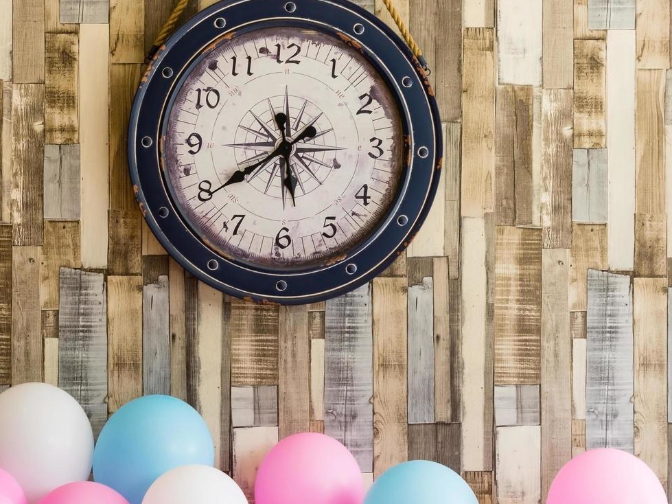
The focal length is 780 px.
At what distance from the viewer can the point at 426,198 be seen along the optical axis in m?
1.99

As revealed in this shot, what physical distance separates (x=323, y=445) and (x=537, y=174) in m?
0.90

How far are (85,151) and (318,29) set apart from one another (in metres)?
0.66

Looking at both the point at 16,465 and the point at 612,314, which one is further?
the point at 612,314

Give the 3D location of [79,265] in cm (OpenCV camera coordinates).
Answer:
(-66, 3, 199)

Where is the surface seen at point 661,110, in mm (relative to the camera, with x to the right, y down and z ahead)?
(856, -373, 2128)

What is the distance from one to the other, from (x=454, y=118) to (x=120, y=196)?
0.89 metres

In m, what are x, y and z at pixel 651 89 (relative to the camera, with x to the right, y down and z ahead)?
(0.83, -0.43, 2.13)

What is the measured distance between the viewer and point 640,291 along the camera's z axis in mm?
2131

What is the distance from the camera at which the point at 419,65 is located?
1.98 m

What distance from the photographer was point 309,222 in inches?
78.1

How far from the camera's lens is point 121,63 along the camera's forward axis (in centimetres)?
198

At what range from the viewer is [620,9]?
2.11m

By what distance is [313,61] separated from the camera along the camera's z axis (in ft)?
6.47

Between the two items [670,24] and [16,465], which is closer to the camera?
[16,465]

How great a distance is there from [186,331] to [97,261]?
0.95ft

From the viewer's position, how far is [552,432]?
2.11 metres

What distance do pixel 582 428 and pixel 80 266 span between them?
4.58 feet

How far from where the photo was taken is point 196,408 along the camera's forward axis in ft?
6.66

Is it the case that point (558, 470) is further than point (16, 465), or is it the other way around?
point (558, 470)

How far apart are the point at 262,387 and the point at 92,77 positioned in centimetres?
91
